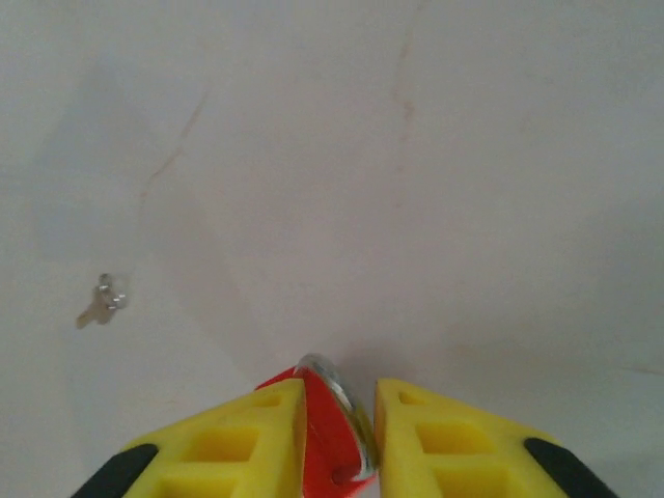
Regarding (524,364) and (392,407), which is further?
(524,364)

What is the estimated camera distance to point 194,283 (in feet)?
0.651

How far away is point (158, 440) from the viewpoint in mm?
65

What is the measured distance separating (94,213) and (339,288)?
7.44 inches

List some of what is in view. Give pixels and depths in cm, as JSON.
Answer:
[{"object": "key", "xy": [104, 301], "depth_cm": 24.9}, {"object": "red padlock", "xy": [324, 441], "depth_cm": 10.6}]

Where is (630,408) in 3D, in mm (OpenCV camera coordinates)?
(74, 40, 100)

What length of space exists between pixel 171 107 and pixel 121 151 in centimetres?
5.2

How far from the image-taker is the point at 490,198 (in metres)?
0.120

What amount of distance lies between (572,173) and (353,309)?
0.263 feet

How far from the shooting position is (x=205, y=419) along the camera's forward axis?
0.072 metres

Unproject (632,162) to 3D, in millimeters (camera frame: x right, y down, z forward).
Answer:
(74, -21, 100)

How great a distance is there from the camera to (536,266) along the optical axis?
0.112 meters

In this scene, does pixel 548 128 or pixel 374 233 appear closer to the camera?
pixel 548 128

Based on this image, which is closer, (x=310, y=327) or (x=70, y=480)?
(x=310, y=327)

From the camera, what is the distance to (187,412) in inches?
7.96

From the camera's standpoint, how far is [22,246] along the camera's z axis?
32.4cm

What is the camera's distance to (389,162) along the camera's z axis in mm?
138

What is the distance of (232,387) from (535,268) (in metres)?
0.136
